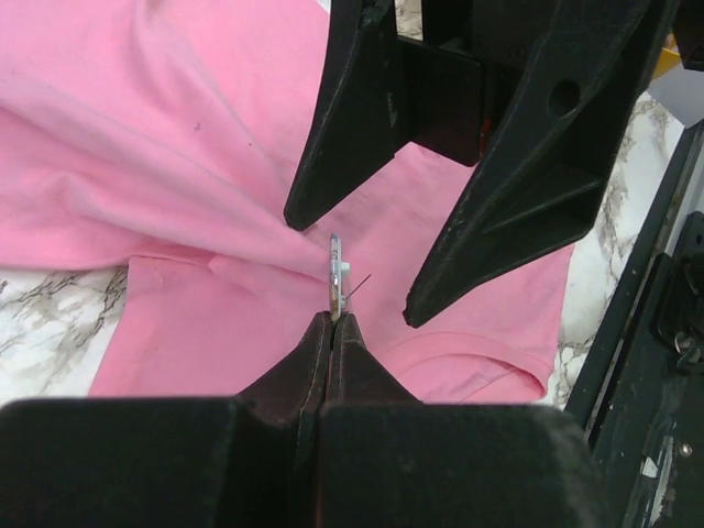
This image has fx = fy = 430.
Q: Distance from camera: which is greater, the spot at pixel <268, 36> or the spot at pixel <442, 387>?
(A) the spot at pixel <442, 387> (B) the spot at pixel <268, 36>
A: (B)
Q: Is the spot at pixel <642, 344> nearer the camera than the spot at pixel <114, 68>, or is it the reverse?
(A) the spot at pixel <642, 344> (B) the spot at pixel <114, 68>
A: (B)
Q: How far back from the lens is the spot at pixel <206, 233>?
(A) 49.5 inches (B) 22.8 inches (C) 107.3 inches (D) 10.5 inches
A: (D)
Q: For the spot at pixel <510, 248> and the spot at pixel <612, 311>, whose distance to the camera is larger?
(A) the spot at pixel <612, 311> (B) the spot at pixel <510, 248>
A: (A)
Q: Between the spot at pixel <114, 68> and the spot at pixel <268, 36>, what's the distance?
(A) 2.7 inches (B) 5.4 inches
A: (B)
